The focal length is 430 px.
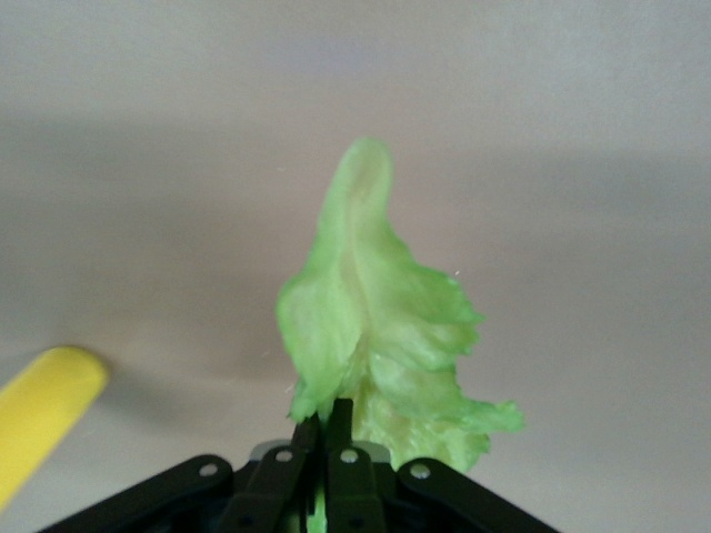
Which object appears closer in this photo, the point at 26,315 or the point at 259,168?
the point at 259,168

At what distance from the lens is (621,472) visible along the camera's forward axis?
35.6 centimetres

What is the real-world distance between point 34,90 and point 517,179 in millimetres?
275

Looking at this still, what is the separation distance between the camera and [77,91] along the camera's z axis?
0.766ft

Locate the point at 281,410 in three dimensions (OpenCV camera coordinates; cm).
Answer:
(-5.9, 10.9, 32.8)

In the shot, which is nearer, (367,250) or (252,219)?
(367,250)

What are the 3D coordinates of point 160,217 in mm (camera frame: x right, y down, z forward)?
(-122, -32, 263)

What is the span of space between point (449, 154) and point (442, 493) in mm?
192

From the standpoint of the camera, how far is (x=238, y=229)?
0.874 ft

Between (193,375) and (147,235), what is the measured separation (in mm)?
110

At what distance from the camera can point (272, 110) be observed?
238 mm

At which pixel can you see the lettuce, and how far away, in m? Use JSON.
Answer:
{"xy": [378, 344], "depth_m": 0.149}

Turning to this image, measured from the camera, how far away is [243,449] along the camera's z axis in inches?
13.63

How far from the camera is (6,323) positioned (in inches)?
11.67

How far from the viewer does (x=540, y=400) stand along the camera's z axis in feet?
1.06

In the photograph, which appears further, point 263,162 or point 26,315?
point 26,315

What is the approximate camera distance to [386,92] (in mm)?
234

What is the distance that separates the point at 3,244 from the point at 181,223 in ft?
0.39
